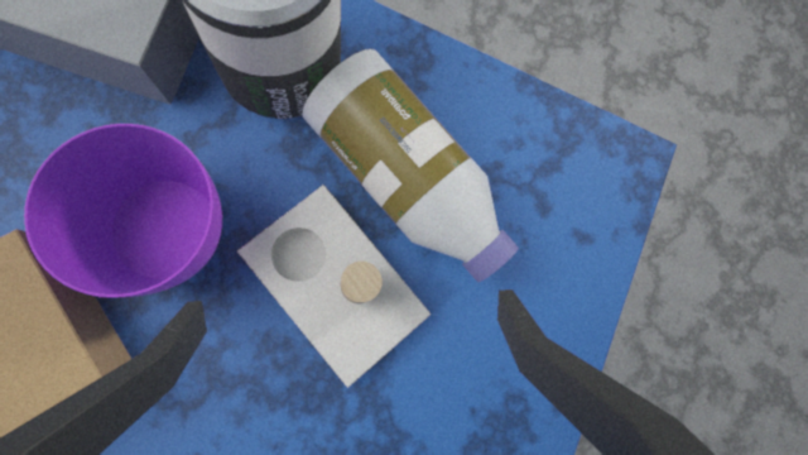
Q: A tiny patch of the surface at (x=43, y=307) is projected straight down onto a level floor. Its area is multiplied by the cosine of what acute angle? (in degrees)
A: around 0 degrees
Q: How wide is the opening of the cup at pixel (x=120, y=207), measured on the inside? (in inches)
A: around 3.1 inches
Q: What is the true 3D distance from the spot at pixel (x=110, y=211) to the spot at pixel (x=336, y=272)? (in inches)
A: around 5.2 inches
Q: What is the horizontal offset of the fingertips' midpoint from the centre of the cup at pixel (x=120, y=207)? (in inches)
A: around 4.5 inches
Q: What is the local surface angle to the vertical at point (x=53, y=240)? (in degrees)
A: around 5 degrees
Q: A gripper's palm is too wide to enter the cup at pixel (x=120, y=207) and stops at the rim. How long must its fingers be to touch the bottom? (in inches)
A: around 2.4 inches
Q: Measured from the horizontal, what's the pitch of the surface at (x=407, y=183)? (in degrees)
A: around 33 degrees
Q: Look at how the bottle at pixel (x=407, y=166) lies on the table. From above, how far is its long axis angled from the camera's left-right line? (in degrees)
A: around 49 degrees
